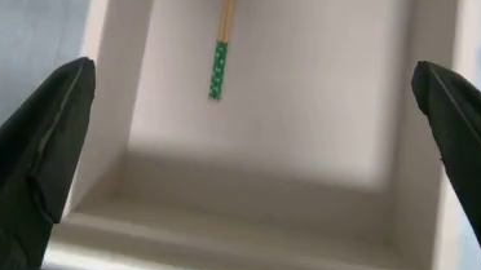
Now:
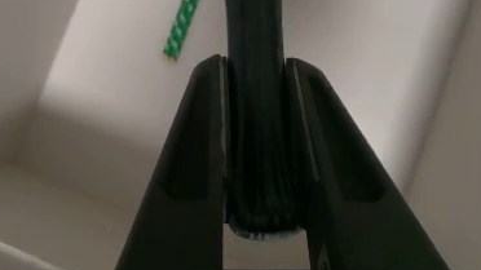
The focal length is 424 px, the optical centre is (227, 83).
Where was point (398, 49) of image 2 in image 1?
[371, 60]
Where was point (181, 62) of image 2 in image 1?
[223, 100]
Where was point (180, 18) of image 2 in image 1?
[216, 70]
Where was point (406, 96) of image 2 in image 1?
[383, 91]
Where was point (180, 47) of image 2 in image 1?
[220, 89]
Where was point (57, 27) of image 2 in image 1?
[132, 94]
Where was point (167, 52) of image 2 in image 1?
[212, 95]
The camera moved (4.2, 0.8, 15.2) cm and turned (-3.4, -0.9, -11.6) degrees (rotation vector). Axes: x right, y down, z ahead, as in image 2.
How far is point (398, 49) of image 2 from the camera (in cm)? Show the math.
Match in image 1: (371, 60)
Lens distortion: small
Corrected for the turn = (371, 60) rotated by (3.4, 0.9, 11.6) degrees = (383, 65)
Parallax in y = 65 − 49 = 16 px
Pixels from centre = 65 − 83 = -18 px
Depth = (focal length × move down − pixels from centre × move ahead) ÷ parallax = (424 × 0.8 − (-18) × 15.2) ÷ 16 = (339.2 − (-273.6)) ÷ 16 = 612.8 ÷ 16 = 38.3 cm
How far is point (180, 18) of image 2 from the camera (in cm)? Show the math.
Match in image 1: (216, 70)
Lens distortion: small
Corrected for the turn = (216, 70) rotated by (3.4, 0.9, 11.6) degrees = (228, 44)
Parallax in x = 228 − 180 = 48 px
Pixels from centre = 228 − 227 = 1 px
Depth = (focal length × move right − pixels from centre × move ahead) ÷ parallax = (424 × 4.2 − 1 × 15.2) ÷ 48 = (1780.8 − 15.2) ÷ 48 = 1765.6 ÷ 48 = 36.8 cm
